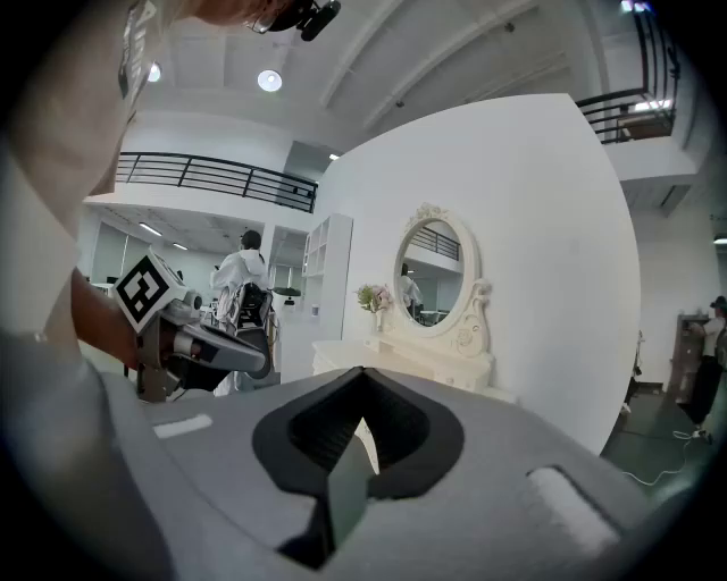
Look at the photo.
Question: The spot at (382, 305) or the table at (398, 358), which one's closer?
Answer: the table at (398, 358)

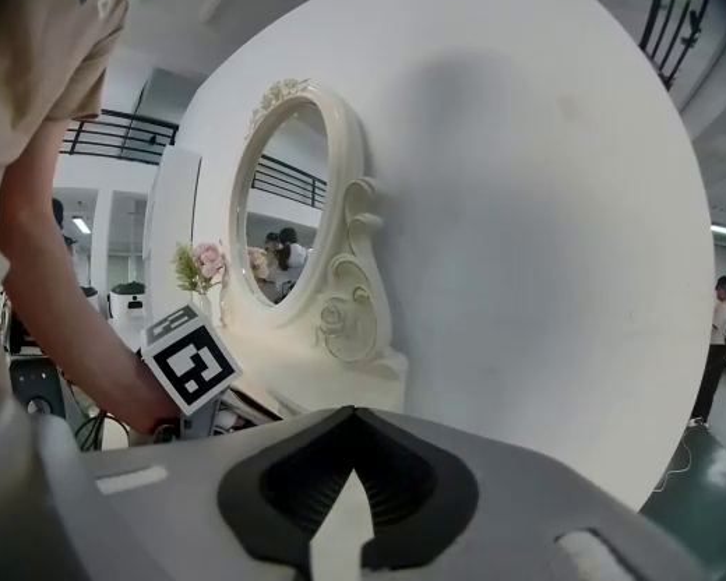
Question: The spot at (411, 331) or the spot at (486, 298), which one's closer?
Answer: the spot at (486, 298)

